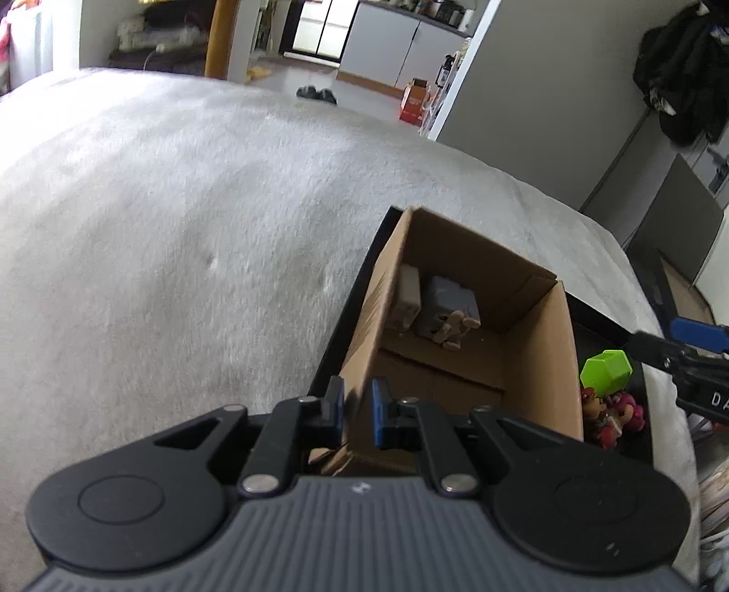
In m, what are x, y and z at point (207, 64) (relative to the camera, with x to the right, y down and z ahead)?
(-0.489, -0.763, 0.815)

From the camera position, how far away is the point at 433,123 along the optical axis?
5.680 feet

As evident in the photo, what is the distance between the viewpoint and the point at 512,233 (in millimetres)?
539

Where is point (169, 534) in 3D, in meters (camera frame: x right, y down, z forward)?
(-0.032, 0.039, 0.040)

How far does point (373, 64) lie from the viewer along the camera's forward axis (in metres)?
2.33

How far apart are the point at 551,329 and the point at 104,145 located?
665mm

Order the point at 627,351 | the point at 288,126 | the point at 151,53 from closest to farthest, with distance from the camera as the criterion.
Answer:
the point at 627,351 < the point at 288,126 < the point at 151,53

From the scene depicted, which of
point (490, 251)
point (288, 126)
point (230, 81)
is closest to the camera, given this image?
point (490, 251)

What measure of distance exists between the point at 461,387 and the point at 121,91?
0.91 m

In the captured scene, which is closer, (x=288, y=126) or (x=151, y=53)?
(x=288, y=126)

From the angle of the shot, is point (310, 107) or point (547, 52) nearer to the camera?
point (310, 107)

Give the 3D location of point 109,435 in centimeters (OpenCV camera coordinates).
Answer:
(-18.7, 10.1, 18.7)

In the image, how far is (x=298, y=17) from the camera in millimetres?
2396

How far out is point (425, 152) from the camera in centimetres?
65.3

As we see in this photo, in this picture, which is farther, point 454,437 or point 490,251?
point 490,251

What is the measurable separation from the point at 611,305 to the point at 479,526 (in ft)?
2.09

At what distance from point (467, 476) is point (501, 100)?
1760mm

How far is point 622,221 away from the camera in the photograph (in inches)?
50.38

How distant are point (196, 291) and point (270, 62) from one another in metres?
3.12

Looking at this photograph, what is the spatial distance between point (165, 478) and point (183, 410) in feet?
0.64

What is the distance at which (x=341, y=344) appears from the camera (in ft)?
0.85

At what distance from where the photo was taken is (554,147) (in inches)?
56.23

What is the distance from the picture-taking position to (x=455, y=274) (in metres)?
0.30
